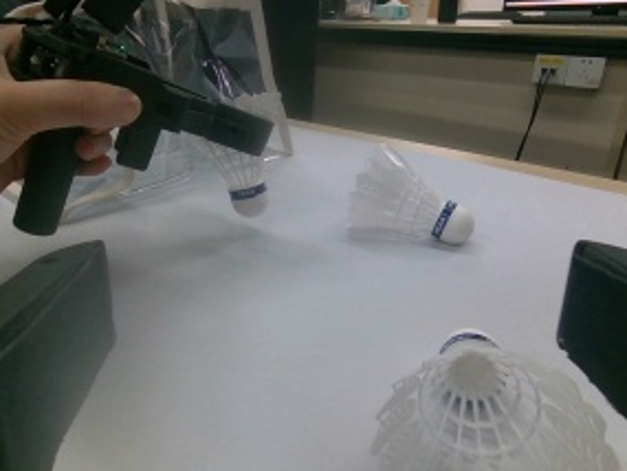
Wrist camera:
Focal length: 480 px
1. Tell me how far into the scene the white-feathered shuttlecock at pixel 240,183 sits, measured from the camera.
12 in
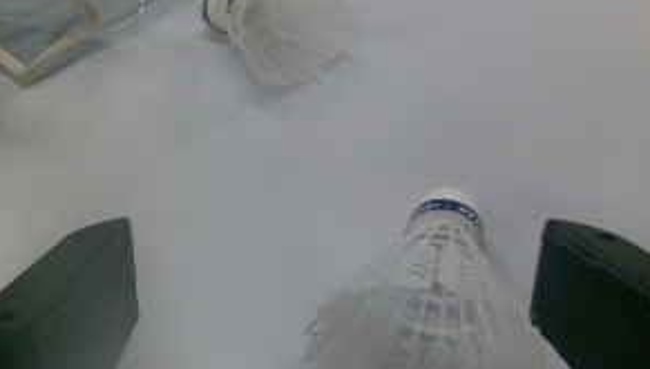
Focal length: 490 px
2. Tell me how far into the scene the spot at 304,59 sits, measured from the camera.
11 in
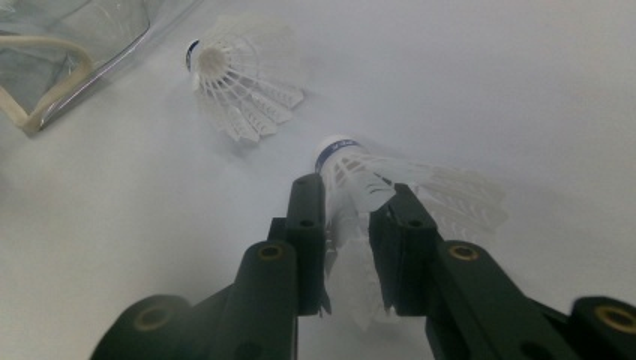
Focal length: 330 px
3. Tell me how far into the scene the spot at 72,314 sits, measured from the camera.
6 in
